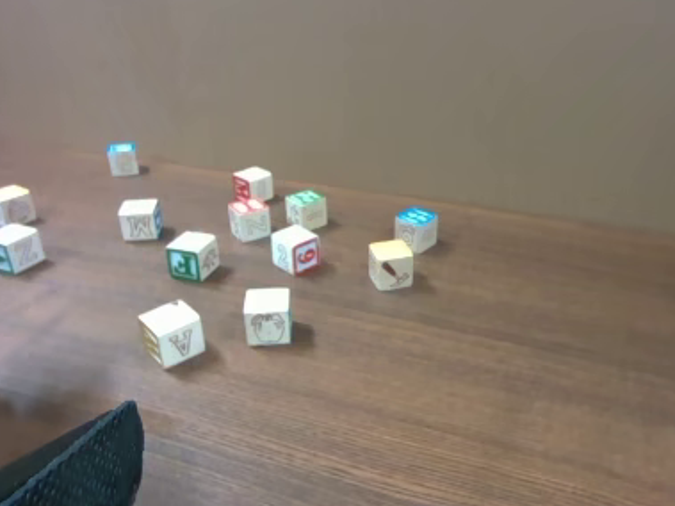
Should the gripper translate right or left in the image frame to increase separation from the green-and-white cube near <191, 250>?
right
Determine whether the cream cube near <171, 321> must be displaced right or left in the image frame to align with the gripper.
right
